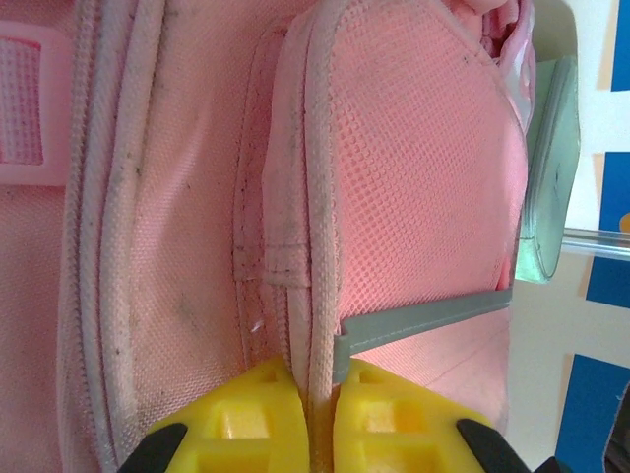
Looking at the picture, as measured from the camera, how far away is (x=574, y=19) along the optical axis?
436 millimetres

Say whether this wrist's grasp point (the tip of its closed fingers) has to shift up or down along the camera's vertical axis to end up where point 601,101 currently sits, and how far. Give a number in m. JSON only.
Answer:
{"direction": "up", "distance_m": 0.217}

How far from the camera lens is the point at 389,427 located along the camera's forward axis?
2.86 inches

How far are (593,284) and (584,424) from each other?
26.5 centimetres

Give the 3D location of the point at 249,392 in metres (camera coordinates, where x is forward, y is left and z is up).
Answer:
(0.074, 0.013, -0.030)

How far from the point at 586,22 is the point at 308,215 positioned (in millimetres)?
529

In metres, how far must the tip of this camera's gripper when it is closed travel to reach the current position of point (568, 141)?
0.563

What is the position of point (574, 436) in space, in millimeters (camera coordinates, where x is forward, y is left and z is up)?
(674, -456, -352)

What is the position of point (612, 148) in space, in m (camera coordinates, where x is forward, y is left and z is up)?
(0.580, -0.450, 0.133)

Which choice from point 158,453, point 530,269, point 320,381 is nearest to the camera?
point 158,453

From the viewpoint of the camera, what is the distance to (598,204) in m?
0.704

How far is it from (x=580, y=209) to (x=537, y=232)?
40.0 cm

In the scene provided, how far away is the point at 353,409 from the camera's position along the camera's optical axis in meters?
0.068

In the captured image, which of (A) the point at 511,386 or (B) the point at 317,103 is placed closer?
(B) the point at 317,103

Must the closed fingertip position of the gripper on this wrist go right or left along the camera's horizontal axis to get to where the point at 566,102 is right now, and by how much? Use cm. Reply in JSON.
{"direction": "right", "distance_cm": 28.8}

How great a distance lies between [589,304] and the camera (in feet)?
2.469

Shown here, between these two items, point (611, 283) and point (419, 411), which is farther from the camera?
point (611, 283)

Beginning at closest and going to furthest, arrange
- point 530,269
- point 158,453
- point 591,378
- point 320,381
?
point 158,453, point 320,381, point 530,269, point 591,378

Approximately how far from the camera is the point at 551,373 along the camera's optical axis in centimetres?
73.1

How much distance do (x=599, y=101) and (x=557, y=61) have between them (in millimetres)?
135

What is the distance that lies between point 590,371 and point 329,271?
2.758ft

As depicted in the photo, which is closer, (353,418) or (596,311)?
(353,418)

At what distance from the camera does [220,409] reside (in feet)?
0.225

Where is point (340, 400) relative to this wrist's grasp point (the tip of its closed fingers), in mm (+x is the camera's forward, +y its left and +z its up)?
(-23, -3, 5)

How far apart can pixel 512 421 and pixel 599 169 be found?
478 mm

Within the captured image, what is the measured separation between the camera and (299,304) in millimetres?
77

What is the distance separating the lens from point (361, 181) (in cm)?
9.0
